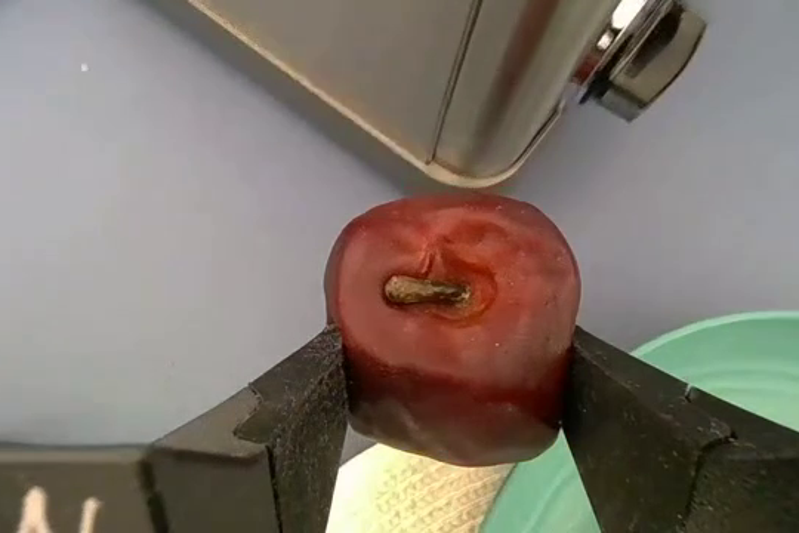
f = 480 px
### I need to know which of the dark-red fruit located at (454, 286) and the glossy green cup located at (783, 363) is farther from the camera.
I'd go with the glossy green cup.

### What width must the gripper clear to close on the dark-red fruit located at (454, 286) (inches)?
1.9 in, roughly.

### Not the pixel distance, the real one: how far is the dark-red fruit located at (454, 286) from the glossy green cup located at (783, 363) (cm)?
16.6 cm

